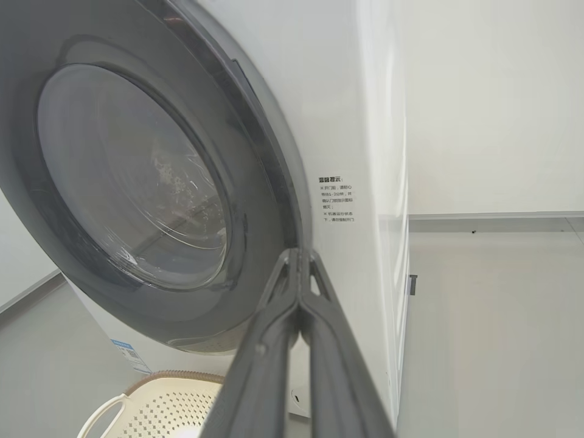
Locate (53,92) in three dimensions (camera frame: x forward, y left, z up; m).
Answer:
(0.345, 0.278, 0.148)

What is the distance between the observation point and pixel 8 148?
391 mm

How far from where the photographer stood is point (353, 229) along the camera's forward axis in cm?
28.0

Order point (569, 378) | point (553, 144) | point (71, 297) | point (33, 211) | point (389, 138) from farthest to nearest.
point (71, 297), point (553, 144), point (569, 378), point (33, 211), point (389, 138)

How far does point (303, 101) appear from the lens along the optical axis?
9.34 inches

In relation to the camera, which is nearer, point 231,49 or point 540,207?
point 231,49

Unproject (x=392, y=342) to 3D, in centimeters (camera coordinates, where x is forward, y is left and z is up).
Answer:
(37.9, -12.8, -15.9)

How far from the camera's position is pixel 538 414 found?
1.534ft

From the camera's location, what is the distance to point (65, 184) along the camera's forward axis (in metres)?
0.435

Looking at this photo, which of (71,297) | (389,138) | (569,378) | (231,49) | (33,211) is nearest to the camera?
(231,49)

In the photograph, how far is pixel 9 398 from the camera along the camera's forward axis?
748 millimetres

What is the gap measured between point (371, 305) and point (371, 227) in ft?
0.327

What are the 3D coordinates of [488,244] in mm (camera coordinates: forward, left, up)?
(862, -581, -75)

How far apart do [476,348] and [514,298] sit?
0.188 meters

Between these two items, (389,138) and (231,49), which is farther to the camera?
(389,138)

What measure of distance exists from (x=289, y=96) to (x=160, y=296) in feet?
1.136

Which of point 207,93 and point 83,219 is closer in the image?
point 207,93

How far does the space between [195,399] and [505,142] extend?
90.4 centimetres

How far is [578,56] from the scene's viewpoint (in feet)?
1.966

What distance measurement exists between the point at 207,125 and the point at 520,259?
0.895 m

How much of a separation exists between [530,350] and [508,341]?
0.040m

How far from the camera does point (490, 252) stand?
833 mm

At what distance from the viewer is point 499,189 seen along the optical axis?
796 mm
